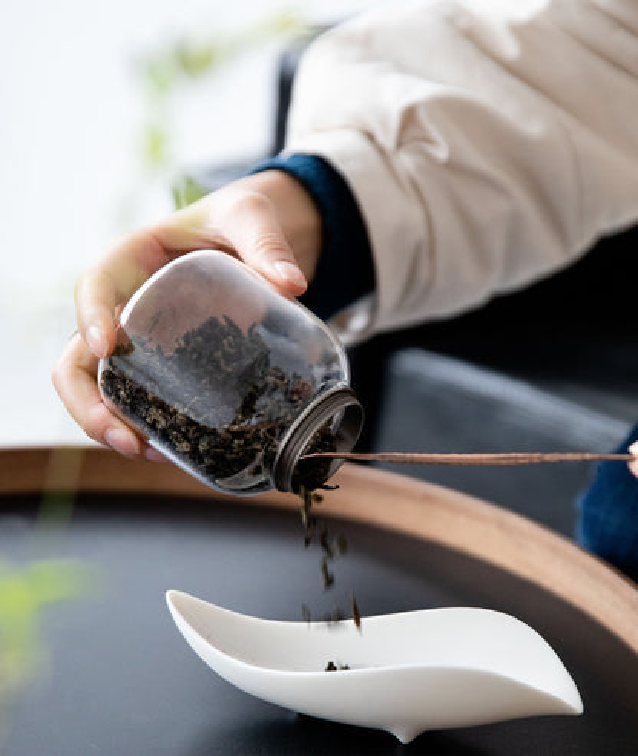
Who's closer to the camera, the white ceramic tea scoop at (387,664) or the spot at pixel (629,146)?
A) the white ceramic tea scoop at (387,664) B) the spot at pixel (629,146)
A

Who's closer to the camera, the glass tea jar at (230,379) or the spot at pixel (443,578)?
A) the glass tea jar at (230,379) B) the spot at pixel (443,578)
A

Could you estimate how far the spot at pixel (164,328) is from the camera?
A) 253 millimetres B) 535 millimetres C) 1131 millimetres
B

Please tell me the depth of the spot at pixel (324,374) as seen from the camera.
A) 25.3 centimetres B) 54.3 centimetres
B

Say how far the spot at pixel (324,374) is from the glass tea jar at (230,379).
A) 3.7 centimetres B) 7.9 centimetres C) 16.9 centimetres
A

